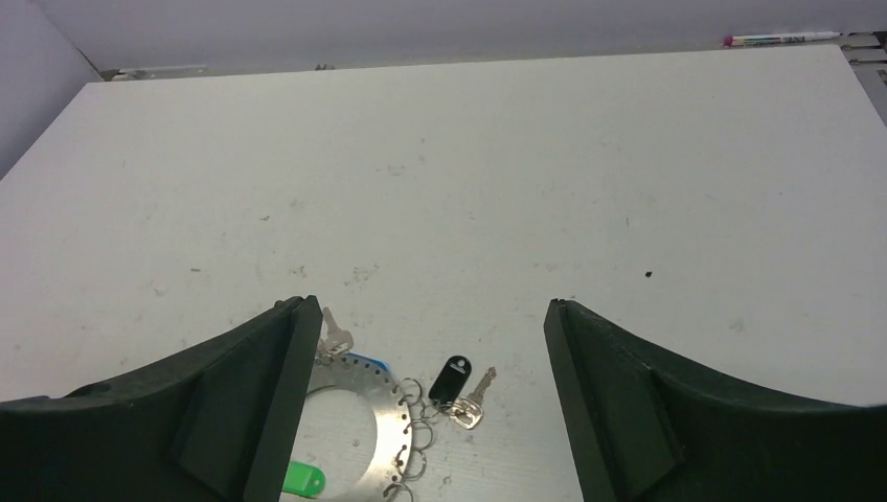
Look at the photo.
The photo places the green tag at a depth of 346 millimetres.
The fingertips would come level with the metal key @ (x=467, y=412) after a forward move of 51 millimetres.
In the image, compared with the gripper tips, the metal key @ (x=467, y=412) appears lower.
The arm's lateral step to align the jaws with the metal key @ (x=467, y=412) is 24 millimetres right.
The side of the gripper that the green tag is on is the left.
